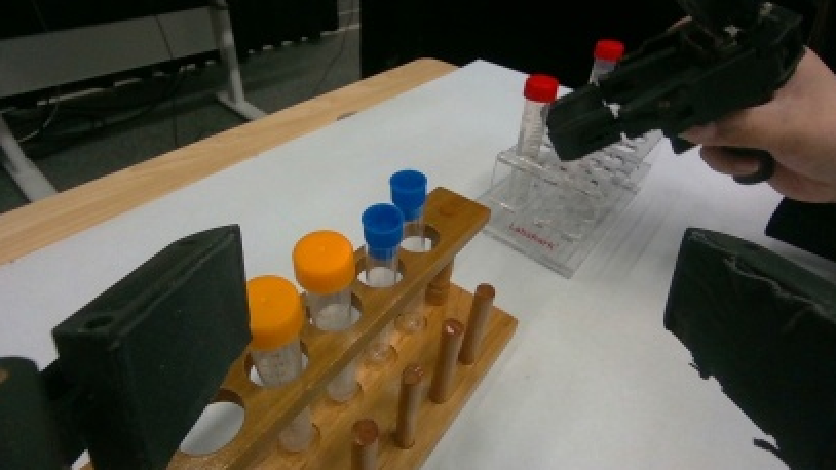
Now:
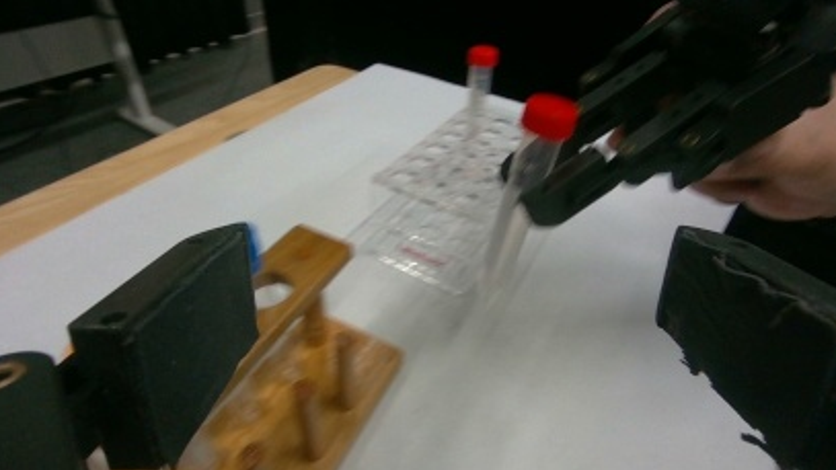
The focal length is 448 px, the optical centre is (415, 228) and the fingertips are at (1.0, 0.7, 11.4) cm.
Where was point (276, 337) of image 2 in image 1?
[420, 286]
